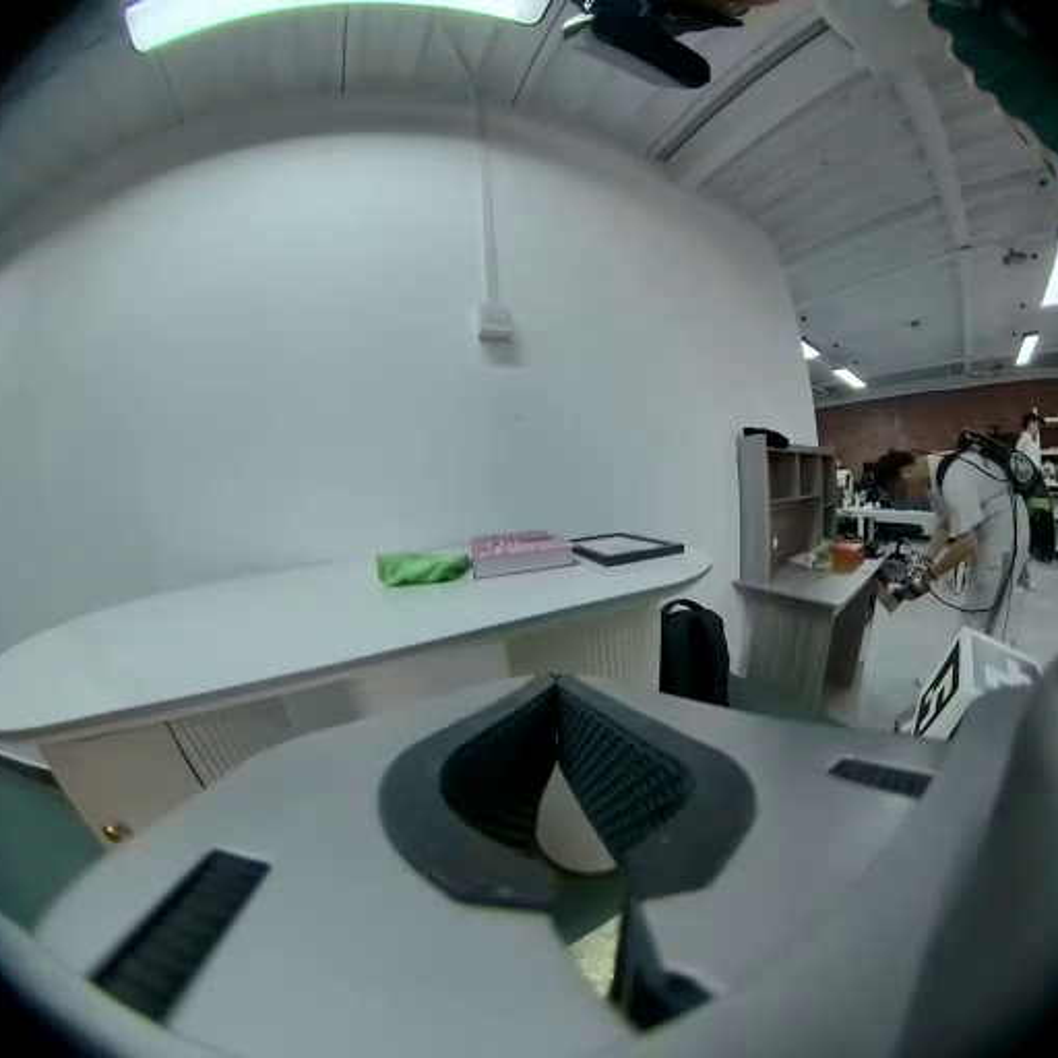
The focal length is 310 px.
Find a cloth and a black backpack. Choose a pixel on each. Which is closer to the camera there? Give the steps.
Cloth: pixel (403, 567), depth ≈ 42.1 cm
Black backpack: pixel (697, 662), depth ≈ 82.2 cm
Depths: 42.1 < 82.2
Closer to the camera: cloth
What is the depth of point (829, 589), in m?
0.92
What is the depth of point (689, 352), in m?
0.98
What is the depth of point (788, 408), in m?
1.28
